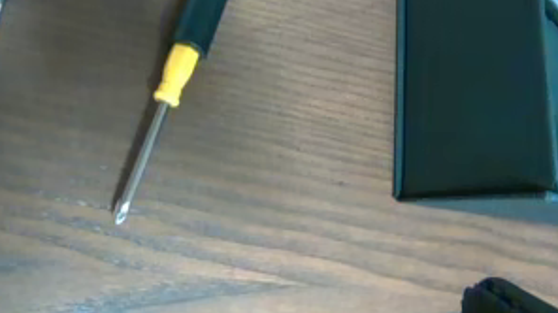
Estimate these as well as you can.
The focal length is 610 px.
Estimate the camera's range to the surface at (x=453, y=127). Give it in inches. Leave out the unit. 10.4
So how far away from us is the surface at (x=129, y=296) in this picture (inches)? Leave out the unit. 9.1
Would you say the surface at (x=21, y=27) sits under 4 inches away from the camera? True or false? False
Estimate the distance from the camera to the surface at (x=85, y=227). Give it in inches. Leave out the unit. 8.9
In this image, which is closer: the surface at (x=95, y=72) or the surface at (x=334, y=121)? surface at (x=95, y=72)
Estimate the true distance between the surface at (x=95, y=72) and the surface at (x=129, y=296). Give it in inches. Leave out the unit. 3.5
